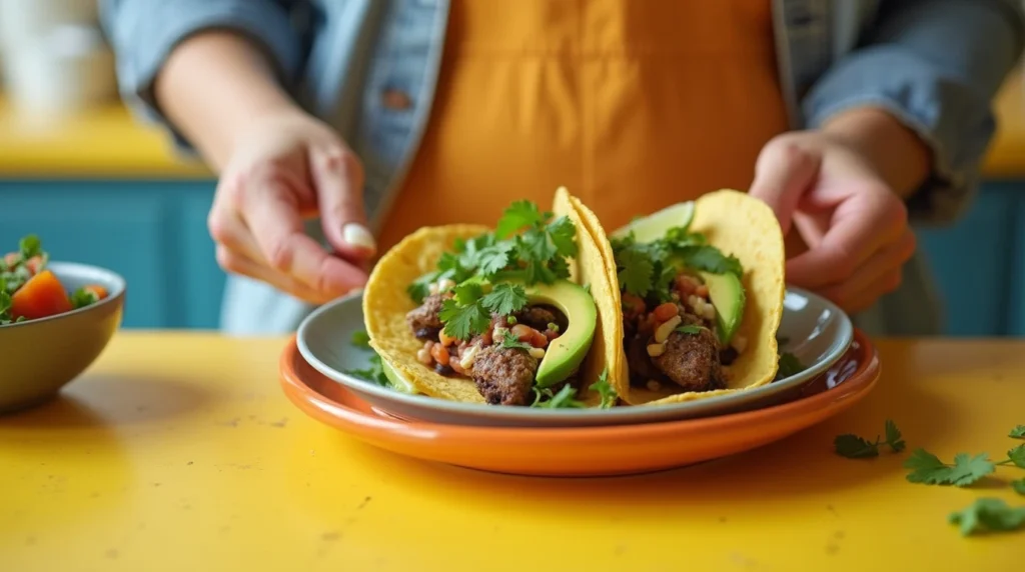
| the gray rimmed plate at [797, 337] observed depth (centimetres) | 85.4 |
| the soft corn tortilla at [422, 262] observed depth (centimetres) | 90.2 |
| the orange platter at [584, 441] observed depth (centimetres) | 68.2 |
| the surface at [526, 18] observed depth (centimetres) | 106.5 |
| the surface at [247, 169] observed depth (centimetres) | 92.7 |
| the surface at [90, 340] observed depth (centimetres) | 82.5 |
